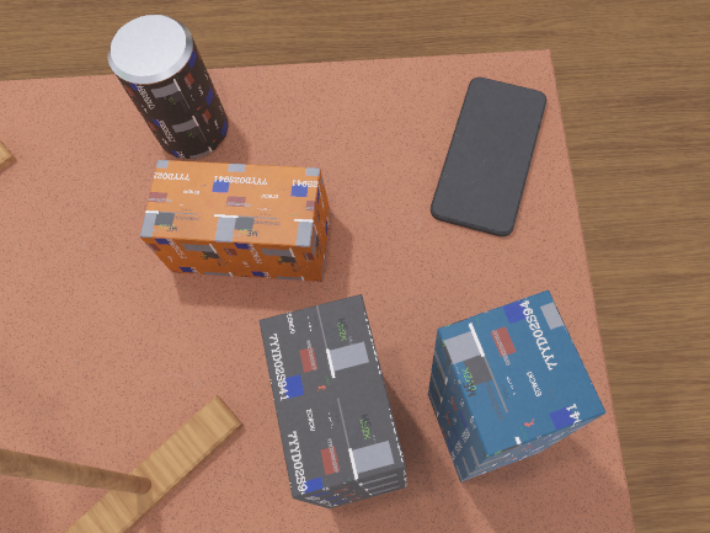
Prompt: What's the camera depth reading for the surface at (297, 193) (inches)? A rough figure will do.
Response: 20 inches

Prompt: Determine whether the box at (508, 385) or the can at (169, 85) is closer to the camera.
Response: The box

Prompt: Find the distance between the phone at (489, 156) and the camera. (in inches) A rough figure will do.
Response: 24 inches

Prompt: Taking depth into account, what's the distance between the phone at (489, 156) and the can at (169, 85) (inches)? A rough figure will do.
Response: 11 inches

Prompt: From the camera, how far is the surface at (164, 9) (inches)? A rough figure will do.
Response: 72 inches

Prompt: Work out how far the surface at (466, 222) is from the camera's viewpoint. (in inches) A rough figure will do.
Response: 23 inches

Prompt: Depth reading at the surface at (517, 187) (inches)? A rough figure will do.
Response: 23 inches

